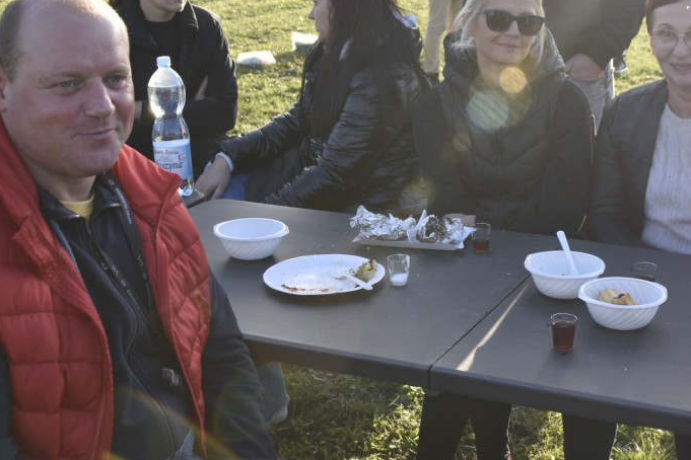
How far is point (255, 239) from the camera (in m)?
2.652
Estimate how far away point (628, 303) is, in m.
2.113
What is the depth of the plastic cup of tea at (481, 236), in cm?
267.4
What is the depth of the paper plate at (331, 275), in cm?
247.7
